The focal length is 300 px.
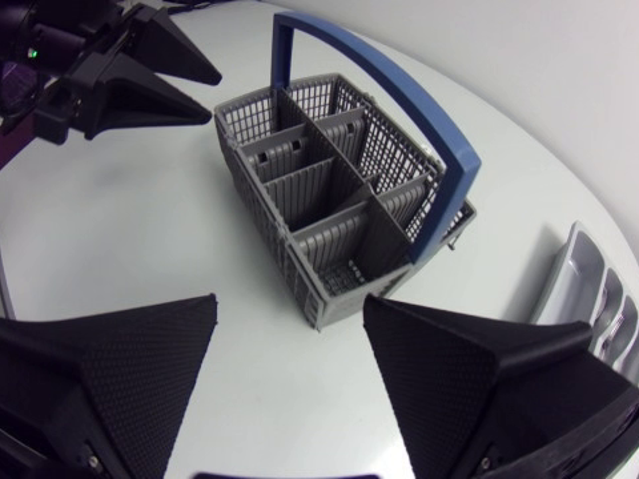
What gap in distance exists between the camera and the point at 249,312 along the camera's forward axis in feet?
0.961

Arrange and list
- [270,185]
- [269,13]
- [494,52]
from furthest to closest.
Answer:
[269,13]
[494,52]
[270,185]

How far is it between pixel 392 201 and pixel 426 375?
7.95 inches

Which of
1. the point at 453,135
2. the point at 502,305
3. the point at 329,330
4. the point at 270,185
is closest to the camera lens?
the point at 453,135

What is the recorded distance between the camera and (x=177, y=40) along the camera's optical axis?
0.168 metres

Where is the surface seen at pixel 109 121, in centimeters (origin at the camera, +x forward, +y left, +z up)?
(14.5, 13.0, 7.3)

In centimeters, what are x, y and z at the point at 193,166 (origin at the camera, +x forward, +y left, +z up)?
(37.4, 16.8, 9.7)

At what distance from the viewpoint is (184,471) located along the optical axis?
0.206 meters

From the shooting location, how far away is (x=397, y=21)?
0.544m

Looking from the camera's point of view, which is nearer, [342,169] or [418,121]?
[418,121]

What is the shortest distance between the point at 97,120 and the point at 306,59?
1.651ft

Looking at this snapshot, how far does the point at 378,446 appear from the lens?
23.8 centimetres

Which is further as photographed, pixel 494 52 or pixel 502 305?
pixel 494 52

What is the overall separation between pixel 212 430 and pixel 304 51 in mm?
659

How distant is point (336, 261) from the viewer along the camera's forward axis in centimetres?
28.7

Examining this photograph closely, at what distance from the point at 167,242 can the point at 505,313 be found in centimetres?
41.2

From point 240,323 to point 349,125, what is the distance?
23.4cm

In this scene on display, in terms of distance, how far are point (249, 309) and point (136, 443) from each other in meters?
0.246

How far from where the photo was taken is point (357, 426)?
0.813ft

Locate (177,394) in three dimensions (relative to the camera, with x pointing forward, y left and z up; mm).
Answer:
(75, 41, -47)

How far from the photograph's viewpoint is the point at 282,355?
276mm

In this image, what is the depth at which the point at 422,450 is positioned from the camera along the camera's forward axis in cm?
6.8
